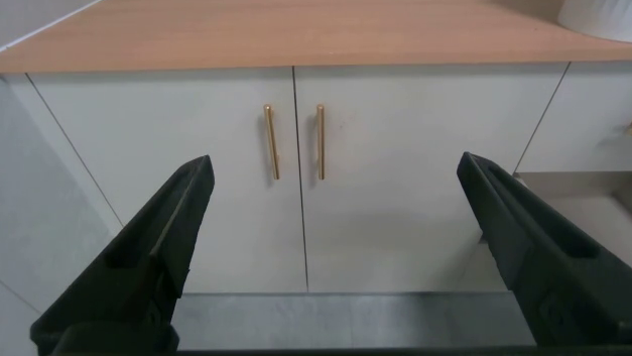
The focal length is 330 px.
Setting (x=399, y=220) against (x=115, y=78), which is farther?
(x=399, y=220)

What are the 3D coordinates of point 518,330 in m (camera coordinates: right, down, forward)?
(0.612, 0.460, 0.981)

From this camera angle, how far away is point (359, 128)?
0.563 m

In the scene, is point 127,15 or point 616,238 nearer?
point 127,15

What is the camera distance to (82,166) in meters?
0.604

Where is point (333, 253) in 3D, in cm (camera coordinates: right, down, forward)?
(4.2, 19.0, 82.3)

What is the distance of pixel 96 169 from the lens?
2.001ft

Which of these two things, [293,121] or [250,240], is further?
[250,240]

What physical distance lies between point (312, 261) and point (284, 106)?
46.0 cm

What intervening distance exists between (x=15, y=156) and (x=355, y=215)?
2.001ft

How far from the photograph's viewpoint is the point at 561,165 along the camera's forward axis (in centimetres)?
62.9

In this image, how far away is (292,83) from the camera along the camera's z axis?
0.502 m

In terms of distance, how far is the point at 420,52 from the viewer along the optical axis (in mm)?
463

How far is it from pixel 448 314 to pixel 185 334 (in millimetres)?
809

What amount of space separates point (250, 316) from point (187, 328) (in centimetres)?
19.2

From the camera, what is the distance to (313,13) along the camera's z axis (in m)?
0.628

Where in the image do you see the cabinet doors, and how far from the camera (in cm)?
(293, 176), 63.8 cm

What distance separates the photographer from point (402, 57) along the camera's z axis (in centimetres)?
46.4
